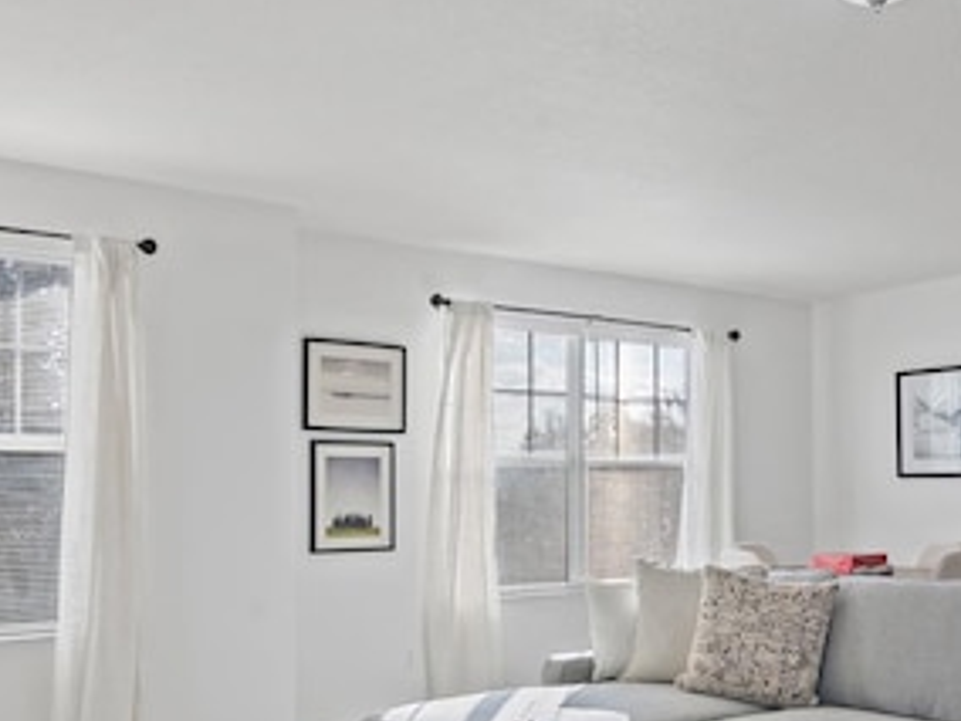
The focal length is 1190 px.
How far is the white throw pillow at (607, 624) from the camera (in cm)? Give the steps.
Endpoints: (606, 579), (617, 679)
Actual size ≈ 36.8 cm
Apparent size = √((617 - 606)² + (679 - 579)²) = 101 px
Distance = focal length · actual size / apparent size = 1190 · 36.8 / 101 = 433.6 cm
